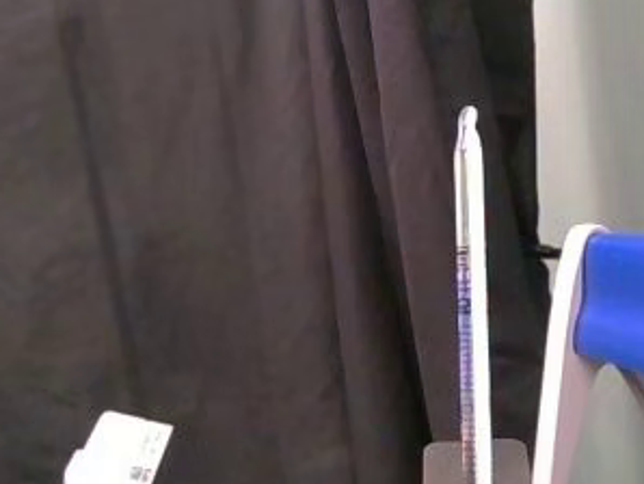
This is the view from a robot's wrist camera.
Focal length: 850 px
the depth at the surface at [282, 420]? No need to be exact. 118 centimeters
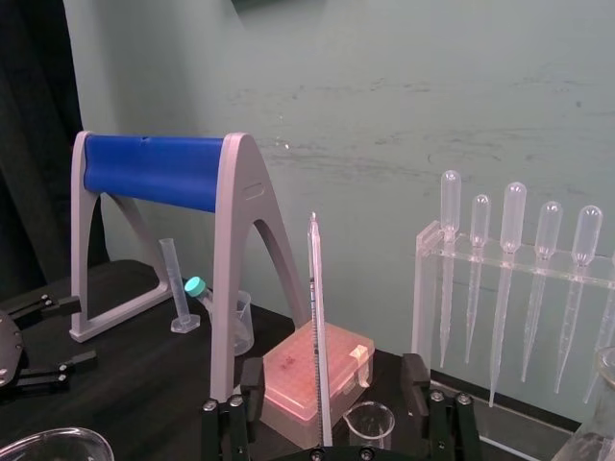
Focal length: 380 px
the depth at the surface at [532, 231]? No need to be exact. 56 centimeters
